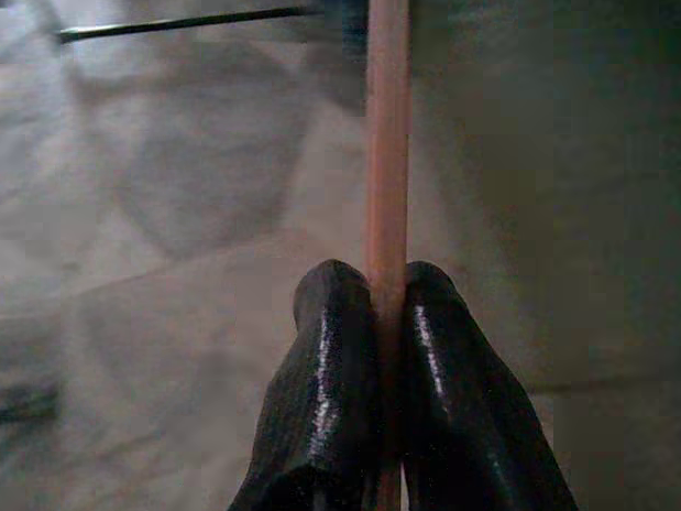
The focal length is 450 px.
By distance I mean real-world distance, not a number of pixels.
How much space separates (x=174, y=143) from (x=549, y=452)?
90.0 centimetres

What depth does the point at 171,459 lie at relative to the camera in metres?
0.63

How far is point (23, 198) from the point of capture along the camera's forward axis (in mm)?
804

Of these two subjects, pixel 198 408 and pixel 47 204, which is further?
pixel 47 204

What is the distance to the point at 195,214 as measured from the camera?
80.8cm

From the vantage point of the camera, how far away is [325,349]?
0.210ft

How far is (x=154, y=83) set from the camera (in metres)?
0.90

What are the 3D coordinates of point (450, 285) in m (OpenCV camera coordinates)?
(0.020, 0.005, 0.081)

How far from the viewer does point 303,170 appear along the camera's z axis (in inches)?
33.50

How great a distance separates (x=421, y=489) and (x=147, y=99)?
3.202ft

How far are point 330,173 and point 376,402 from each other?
31.91 inches

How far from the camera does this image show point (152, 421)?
65.4 cm

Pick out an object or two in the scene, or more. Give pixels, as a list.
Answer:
- pink hanger (386,138)

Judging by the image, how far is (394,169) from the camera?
0.09 m

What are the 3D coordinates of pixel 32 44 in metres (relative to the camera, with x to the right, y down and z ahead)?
(-0.639, -0.437, 0.923)

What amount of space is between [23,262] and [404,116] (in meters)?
0.88

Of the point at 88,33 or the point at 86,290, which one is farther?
the point at 88,33
